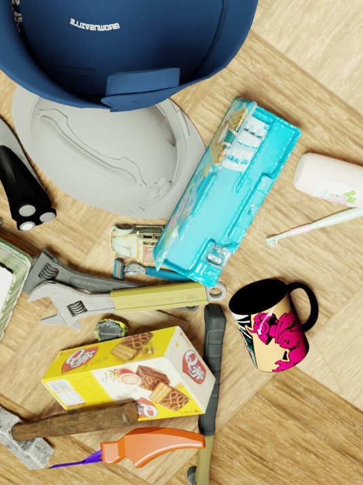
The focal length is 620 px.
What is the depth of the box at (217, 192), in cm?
73.1
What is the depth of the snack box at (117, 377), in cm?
87.3
